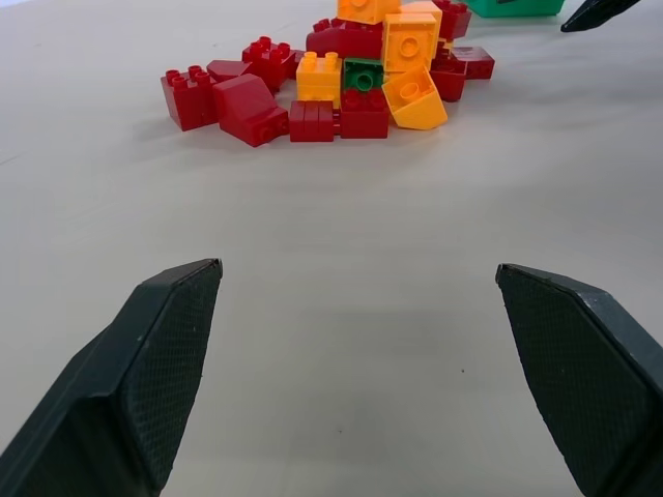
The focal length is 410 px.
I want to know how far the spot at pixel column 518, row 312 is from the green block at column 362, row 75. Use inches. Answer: roughly 8.1 inches
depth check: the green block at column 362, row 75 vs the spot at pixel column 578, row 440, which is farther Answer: the green block at column 362, row 75
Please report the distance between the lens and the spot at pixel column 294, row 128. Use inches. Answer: roughly 9.5 inches
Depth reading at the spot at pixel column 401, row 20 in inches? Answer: roughly 9.1 inches
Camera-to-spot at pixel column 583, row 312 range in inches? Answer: roughly 2.8 inches
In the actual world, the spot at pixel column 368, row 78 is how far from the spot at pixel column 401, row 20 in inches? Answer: roughly 1.5 inches
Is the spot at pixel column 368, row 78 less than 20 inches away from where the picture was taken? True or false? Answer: true
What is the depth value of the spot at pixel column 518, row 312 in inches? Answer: roughly 3.7 inches
